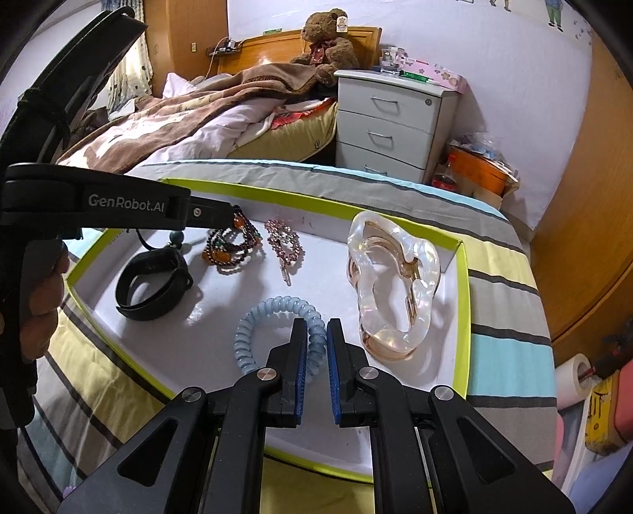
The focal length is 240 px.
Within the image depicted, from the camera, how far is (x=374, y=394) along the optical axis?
0.216 feet

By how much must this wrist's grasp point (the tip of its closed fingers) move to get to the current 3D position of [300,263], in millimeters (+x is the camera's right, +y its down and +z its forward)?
(-12, -38, 44)

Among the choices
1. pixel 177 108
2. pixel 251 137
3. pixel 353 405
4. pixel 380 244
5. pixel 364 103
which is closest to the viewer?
pixel 353 405

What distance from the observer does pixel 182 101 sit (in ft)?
3.120

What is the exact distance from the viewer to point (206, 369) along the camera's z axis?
0.399ft

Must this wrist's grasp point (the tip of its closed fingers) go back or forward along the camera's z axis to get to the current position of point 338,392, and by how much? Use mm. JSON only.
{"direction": "back", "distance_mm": 60}

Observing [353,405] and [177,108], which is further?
[177,108]

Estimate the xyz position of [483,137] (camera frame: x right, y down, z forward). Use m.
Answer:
(0.779, -0.593, 0.805)

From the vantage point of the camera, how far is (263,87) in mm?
722

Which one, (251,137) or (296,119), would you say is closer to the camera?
(251,137)

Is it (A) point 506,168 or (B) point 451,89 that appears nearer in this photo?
(B) point 451,89

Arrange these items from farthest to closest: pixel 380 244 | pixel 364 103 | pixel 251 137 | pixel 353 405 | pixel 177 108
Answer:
pixel 177 108
pixel 364 103
pixel 251 137
pixel 380 244
pixel 353 405

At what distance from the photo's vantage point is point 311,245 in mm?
186

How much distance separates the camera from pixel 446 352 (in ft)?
0.395

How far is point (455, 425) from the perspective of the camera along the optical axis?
4.6 centimetres

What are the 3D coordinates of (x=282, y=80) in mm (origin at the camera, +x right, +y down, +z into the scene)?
(-134, -764, 787)

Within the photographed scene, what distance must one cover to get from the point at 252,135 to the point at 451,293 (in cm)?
74.3

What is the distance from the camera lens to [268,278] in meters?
0.165

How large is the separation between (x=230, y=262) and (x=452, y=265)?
0.160 m

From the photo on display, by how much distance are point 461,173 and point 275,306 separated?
103.8 cm

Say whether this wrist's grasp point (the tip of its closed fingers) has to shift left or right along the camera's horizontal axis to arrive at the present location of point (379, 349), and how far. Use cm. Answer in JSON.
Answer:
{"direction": "right", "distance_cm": 3.2}

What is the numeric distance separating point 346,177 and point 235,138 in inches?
20.99

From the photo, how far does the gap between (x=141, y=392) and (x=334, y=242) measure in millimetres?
176

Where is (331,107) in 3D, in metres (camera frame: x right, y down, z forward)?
(0.067, -0.637, 0.834)

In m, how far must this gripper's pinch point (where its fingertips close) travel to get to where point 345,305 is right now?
0.032

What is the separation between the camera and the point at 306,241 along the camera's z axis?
0.188 m

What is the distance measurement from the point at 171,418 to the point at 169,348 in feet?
0.310
